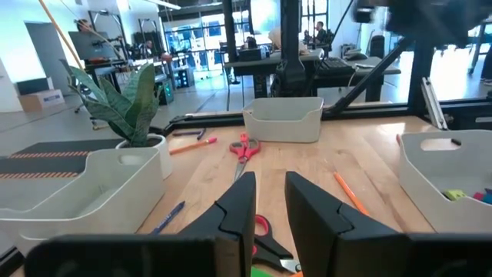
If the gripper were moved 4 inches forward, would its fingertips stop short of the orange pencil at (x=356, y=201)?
Yes
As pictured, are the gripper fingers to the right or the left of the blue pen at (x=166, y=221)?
Right
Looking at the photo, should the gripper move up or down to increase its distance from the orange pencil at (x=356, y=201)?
Up
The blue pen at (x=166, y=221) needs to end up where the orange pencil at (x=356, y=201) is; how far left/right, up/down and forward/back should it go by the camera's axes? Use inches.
Right: 11.1 inches, up: 1.2 inches, back: 0.0 inches
